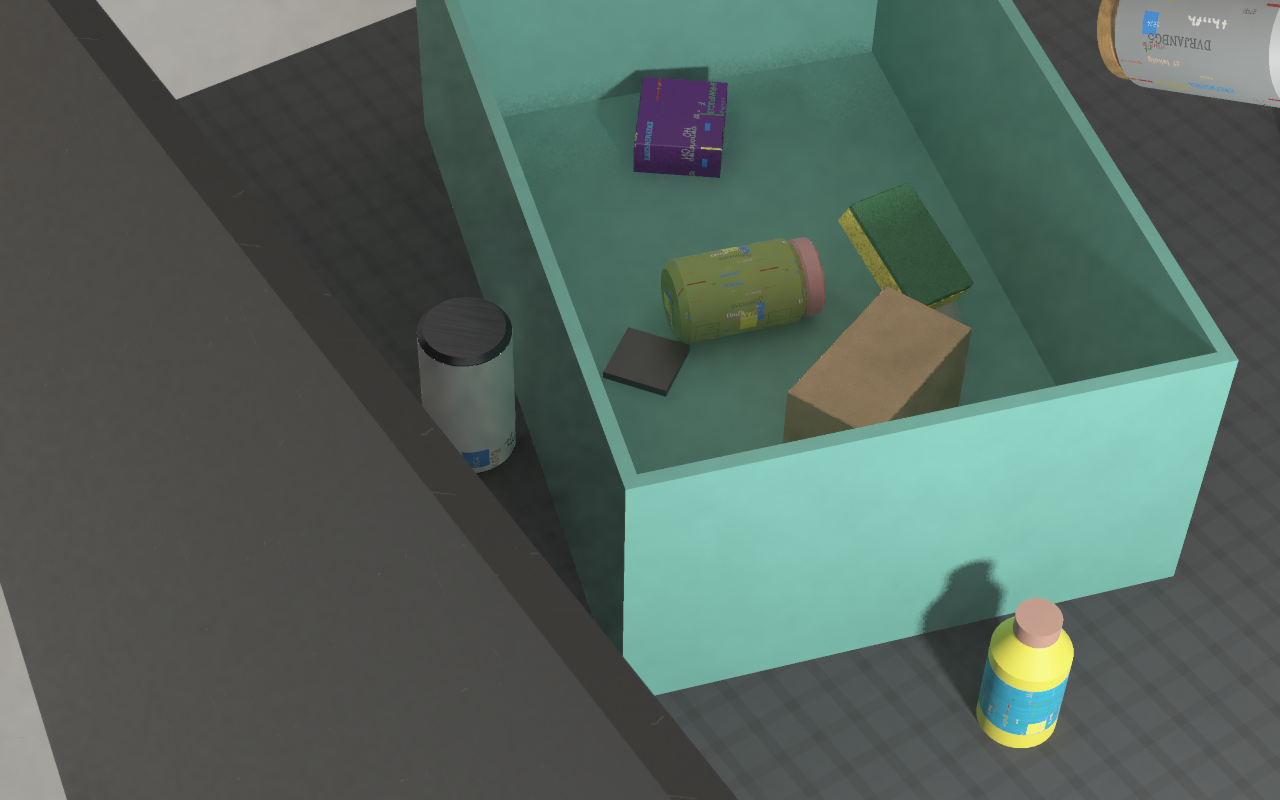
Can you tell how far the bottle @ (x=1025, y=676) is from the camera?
1.47 m

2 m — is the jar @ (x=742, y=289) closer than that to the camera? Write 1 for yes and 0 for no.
1

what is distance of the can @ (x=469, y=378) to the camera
1.60 m

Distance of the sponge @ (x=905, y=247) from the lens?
1.71 m

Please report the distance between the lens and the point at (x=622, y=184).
1.88 m

